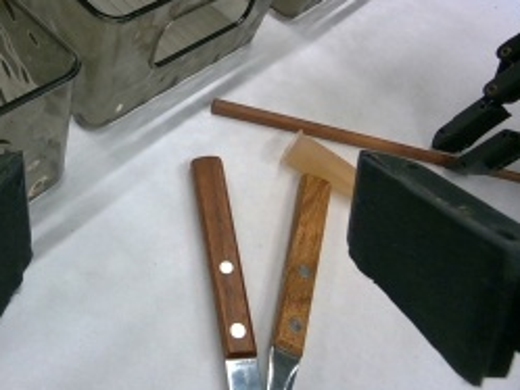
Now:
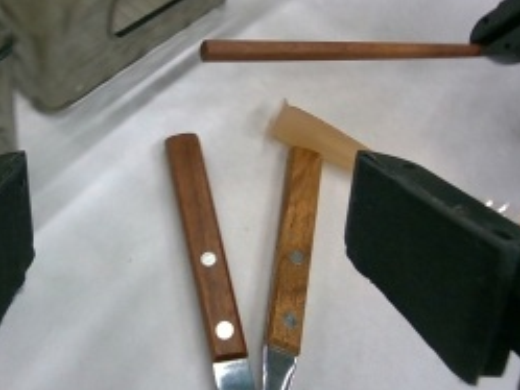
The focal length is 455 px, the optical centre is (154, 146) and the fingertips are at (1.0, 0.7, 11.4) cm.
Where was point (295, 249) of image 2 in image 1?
[302, 263]
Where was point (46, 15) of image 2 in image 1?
[100, 45]
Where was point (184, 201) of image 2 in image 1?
[207, 215]
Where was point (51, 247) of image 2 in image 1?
[85, 246]
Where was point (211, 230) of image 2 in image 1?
[230, 242]
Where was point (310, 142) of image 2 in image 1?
[320, 171]
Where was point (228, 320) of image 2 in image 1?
[241, 322]
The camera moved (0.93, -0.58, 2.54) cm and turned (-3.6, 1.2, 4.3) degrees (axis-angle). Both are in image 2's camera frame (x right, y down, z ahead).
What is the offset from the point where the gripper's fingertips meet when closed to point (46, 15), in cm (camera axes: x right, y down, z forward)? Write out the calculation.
Match in image 1: (100, 45)
Lens distortion: small
Without the rotation = (100, 45) rotated by (3.6, -1.2, -4.3) degrees = (81, 19)
Shift in x = 81 - 46 = 35 px
Pixels from centre = 81 - 154 = -73 px
Depth = (focal length * move right - pixels from centre * move ahead) / shift = (455 * 0.93 - (-73) * 2.54) / 35 = (423.15 - (-185.42)) / 35 = 608.57 / 35 = 17.4 cm
Right of the camera = (x - centre x) * depth / focal length = (46 - 154) * 17.4 / 455 = -4.1 cm
Down from the camera = (y - centre y) * depth / focal length = (15 - 146) * 17.4 / 455 = -5.0 cm
From the fingertips = (right, down, depth) - fingertips = (-4.1, -5.0, 17.4) - (1.0, 0.7, 11.4) = (-5.1, -5.7, 6.0) cm
Between the fingers? no
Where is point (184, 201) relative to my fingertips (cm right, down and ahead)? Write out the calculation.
Match in image 1: (207, 215)
Lens distortion: small
Without the rotation = (207, 215) rotated by (3.6, -1.2, -4.3) degrees = (201, 182)
Shift in y = 182 - 201 = -19 px
Pixels from centre = 182 - 146 = 36 px
Depth = (focal length * move down - pixels from centre * move ahead) / shift = (455 * (-0.58) - 36 * 2.54) / (-19) = (-263.9 - 91.44) / (-19) = -355.34 / (-19) = 18.7 cm
Right of the camera = (x - centre x) * depth / focal length = (184 - 154) * 18.7 / 455 = 1.2 cm
Down from the camera = (y - centre y) * depth / focal length = (201 - 146) * 18.7 / 455 = 2.3 cm
From the fingertips = (right, down, depth) - fingertips = (1.2, 2.3, 18.7) - (1.0, 0.7, 11.4) = (0.2, 1.6, 7.3) cm
Between the fingers? no
